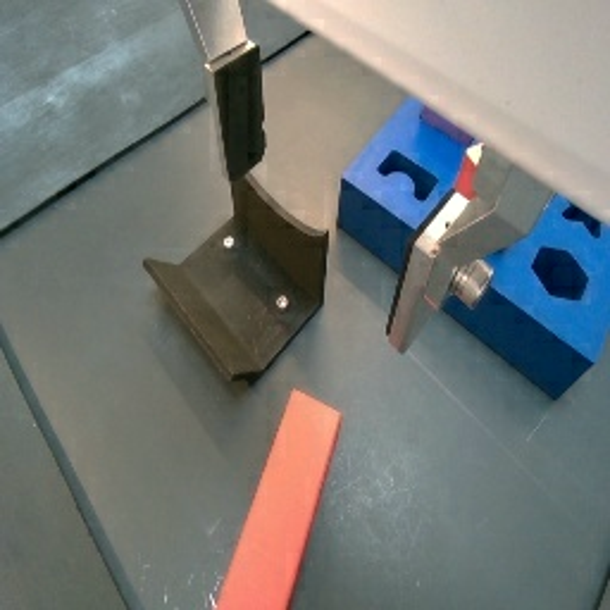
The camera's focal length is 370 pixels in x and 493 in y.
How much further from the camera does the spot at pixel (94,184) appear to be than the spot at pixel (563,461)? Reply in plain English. The spot at pixel (94,184) sits 0.130 meters further back.
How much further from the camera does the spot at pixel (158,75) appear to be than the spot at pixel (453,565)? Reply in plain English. The spot at pixel (158,75) sits 0.191 meters further back.
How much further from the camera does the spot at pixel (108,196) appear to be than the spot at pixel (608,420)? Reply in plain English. The spot at pixel (108,196) sits 0.109 meters further back.
